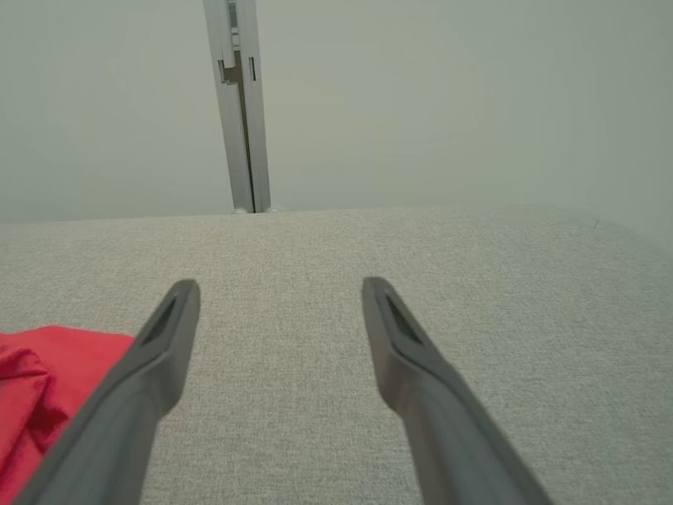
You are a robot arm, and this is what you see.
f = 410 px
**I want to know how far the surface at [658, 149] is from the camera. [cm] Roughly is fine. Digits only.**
76

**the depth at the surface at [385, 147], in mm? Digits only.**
733

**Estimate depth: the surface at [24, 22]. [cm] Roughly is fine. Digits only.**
58

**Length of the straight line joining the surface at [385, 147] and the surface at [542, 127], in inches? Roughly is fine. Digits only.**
10

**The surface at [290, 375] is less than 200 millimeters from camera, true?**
Nope.

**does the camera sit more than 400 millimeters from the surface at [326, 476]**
Nope.

